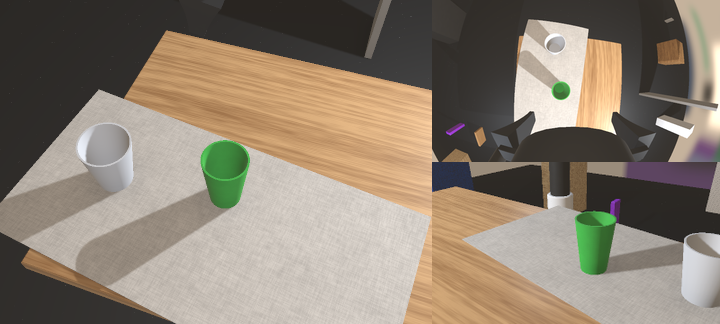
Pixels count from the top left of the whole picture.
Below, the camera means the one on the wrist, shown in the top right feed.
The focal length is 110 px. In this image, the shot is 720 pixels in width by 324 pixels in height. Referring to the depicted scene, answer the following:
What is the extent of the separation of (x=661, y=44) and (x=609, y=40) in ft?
4.253

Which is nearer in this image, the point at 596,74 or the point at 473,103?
the point at 596,74

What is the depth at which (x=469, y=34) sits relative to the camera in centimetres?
104.2

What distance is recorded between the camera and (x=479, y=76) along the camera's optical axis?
3.757 ft

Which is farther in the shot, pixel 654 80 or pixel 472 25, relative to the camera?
pixel 654 80

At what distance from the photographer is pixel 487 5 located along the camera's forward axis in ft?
3.518

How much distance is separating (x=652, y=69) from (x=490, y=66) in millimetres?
2822

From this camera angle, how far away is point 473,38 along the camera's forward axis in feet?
3.524

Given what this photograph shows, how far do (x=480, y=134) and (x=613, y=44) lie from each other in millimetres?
2034

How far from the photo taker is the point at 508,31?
1.221m

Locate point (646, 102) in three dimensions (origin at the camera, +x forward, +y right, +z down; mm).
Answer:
(1801, 1408, 434)

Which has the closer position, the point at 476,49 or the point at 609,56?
the point at 609,56

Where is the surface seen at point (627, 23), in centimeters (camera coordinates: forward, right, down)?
(163.0, 94.4, -105.9)

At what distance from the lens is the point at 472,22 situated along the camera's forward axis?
1.032 meters

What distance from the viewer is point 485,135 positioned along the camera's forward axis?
46.35 inches

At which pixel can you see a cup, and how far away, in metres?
(561,90), 0.517 metres

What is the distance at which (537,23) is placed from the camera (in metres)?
0.478

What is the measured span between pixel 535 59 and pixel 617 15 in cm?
177.7
